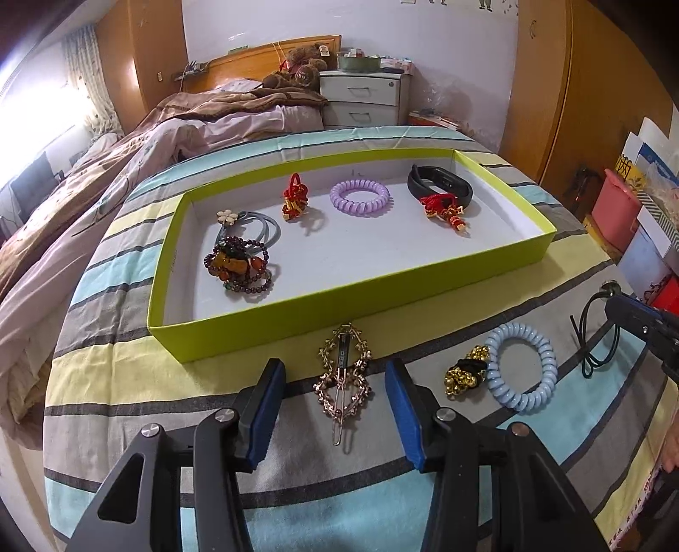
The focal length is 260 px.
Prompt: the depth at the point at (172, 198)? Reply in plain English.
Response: The point at (172, 198) appears at a camera distance of 25.4 cm.

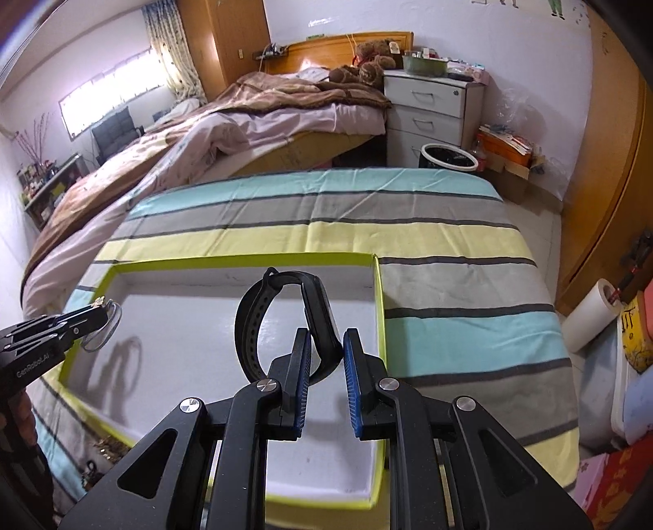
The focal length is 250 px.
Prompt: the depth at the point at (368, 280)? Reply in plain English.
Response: The point at (368, 280) appears at a camera distance of 17.6 cm.

